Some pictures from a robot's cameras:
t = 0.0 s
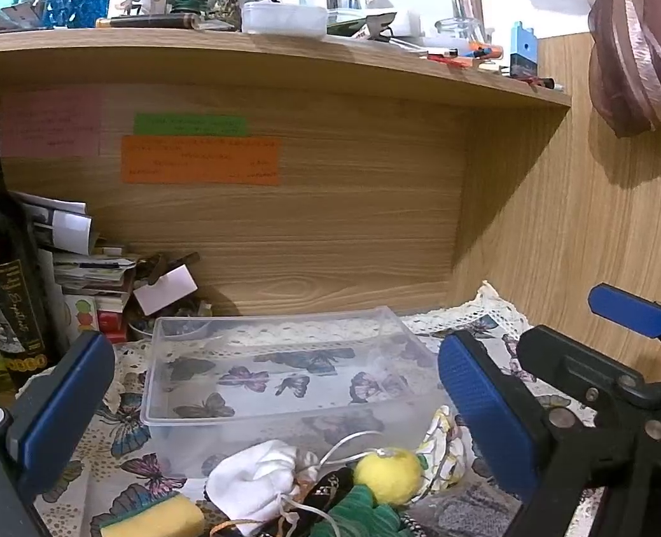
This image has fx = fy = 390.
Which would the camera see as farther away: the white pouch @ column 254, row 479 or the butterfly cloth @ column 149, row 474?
butterfly cloth

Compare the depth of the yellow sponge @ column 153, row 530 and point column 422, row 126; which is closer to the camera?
yellow sponge @ column 153, row 530

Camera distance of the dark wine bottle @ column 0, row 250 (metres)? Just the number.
0.247

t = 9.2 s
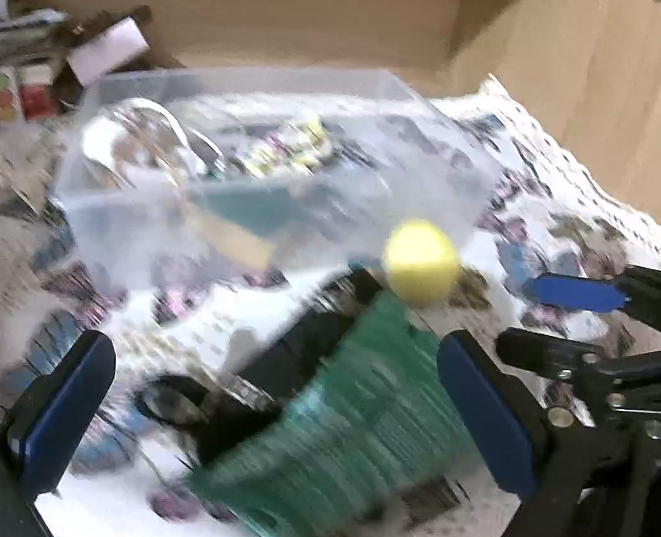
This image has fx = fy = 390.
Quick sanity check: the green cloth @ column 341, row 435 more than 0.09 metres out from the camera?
yes

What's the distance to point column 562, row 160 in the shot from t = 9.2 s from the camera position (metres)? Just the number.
0.395

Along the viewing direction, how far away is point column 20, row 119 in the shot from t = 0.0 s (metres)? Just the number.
0.351

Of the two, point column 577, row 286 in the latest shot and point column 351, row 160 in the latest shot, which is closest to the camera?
point column 577, row 286 in the latest shot

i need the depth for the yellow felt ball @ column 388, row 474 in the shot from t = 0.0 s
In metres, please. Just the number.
0.243

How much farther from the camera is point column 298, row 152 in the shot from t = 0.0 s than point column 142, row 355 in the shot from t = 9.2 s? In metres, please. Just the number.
0.338

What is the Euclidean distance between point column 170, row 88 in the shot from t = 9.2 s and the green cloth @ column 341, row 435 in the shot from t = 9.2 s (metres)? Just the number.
0.273

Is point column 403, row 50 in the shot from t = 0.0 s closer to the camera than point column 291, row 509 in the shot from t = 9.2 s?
no

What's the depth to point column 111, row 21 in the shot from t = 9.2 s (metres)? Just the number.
0.259

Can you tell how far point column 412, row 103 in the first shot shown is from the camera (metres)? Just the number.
0.549

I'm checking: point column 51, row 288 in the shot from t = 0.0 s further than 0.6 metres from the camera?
no

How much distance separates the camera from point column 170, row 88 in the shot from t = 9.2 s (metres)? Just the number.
0.264

